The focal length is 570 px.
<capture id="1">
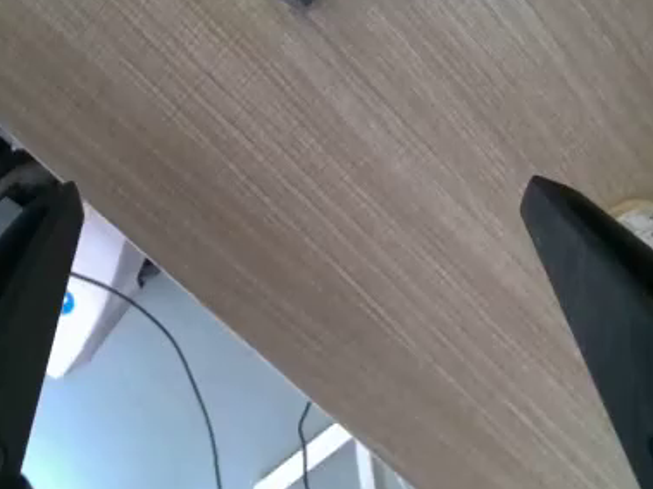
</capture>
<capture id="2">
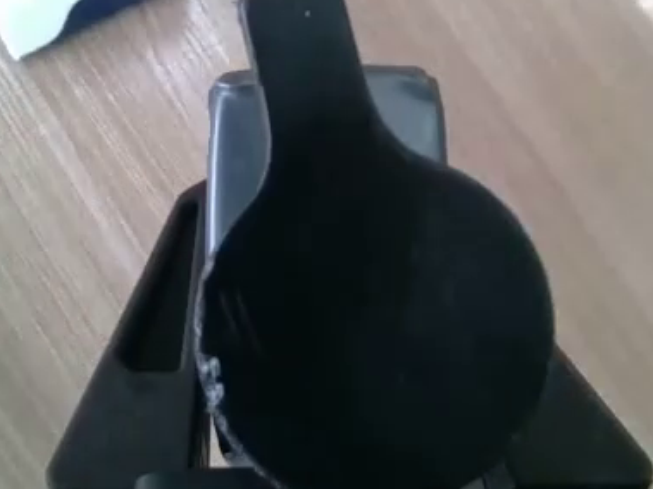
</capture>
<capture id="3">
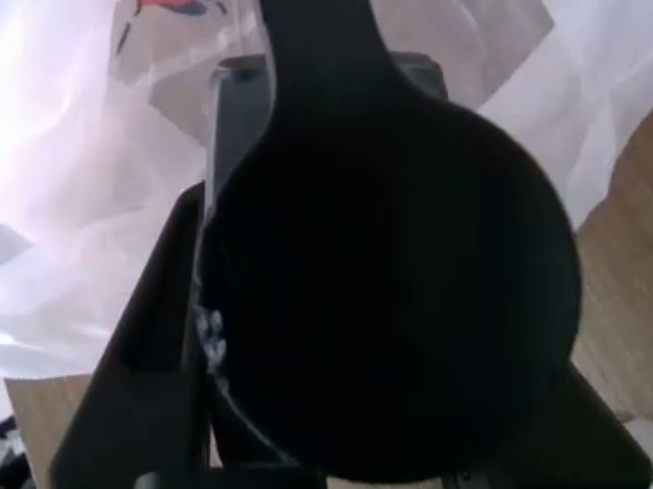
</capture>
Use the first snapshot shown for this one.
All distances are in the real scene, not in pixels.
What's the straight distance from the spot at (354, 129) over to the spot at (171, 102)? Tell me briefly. Roughly 3.3in in a straight line.
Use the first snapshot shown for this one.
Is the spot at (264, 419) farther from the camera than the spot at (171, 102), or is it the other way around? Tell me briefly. The spot at (264, 419), I'd say.
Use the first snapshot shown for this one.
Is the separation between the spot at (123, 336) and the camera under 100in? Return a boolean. True
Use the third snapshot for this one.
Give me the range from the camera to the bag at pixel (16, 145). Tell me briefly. About 7.5in from the camera.
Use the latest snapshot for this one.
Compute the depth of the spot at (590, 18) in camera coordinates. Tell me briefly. That's 8.3in.
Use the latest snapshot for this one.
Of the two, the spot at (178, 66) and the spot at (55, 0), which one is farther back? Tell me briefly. The spot at (178, 66) lies farther out.
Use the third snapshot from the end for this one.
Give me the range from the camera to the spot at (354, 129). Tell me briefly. 10.1in from the camera.
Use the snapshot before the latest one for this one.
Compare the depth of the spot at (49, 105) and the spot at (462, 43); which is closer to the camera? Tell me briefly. Going with the spot at (49, 105).
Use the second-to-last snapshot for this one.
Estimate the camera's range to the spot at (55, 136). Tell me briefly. Approximately 11.3in.
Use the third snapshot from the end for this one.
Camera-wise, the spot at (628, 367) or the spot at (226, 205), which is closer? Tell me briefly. The spot at (628, 367) is closer.
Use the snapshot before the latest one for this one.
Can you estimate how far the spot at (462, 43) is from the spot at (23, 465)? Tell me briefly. It comes to 13.4in.
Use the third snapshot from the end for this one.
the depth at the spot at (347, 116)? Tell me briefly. 10.1in.
